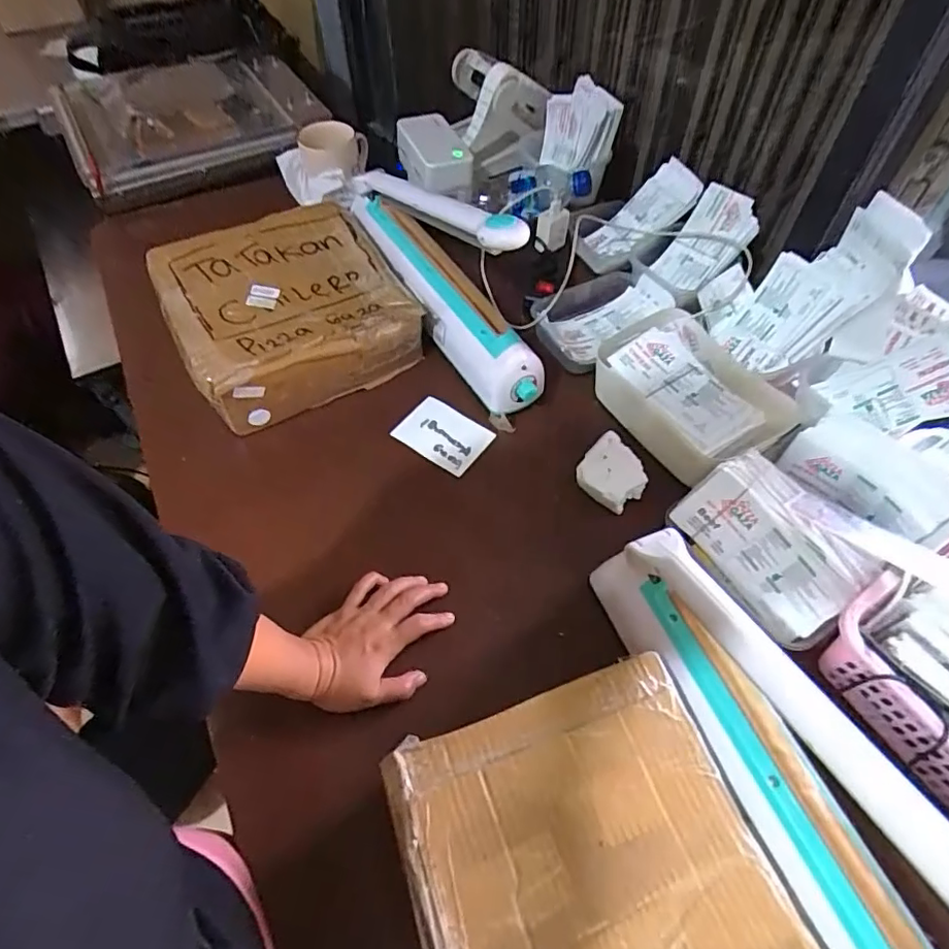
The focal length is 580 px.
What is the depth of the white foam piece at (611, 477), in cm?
62.9
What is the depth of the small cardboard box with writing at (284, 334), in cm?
72.1
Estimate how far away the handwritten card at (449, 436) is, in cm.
68.8
